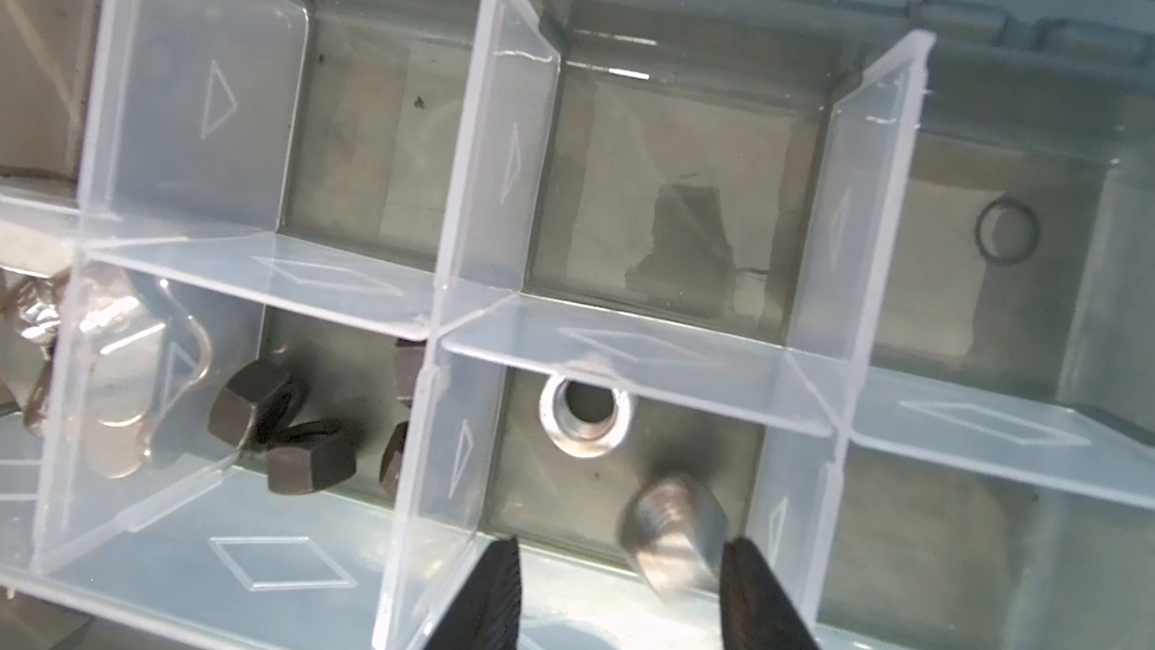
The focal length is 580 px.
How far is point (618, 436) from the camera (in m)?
0.145
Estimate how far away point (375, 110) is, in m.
0.162
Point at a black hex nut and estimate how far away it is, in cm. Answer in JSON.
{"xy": [257, 403], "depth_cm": 14.6}
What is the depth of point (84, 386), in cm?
11.5
